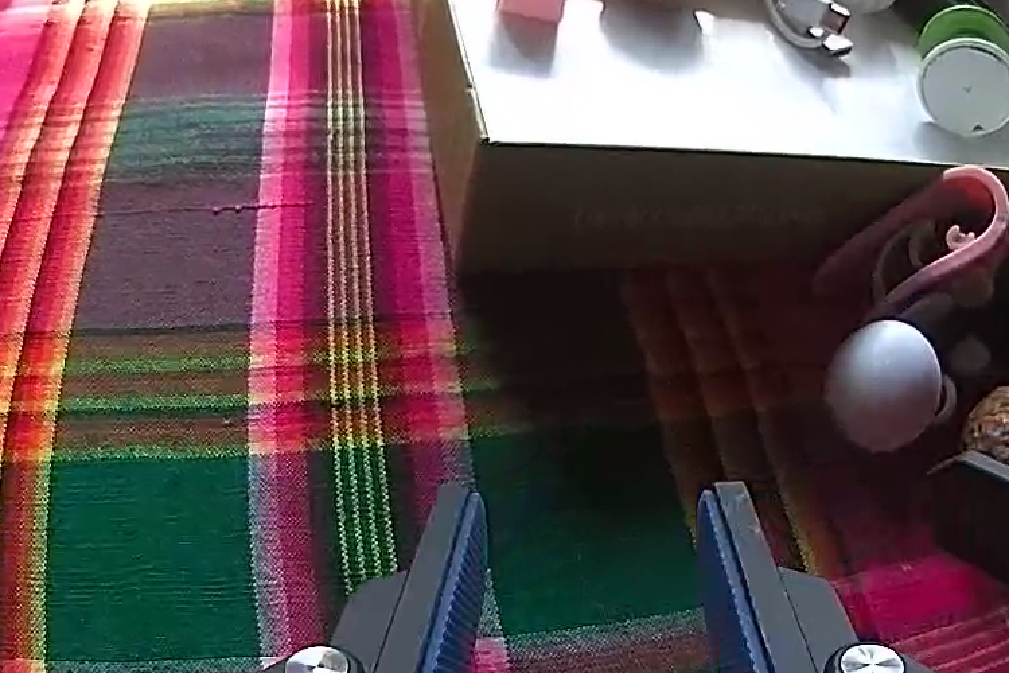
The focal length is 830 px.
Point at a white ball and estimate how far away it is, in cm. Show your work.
Position in the image: (891, 388)
Opposite edges: (835, 425), (933, 348)
Size in the image = sqrt((933 - 835)**2 + (425 - 348)**2) = 125 px
Actual size ~ 2.4 cm
Distance from the camera = focal length * actual size / size in the image = 830 * 2.4 / 125 = 15.9 cm
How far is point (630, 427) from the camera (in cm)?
15.6
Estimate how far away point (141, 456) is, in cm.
12.8
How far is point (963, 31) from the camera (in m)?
0.248
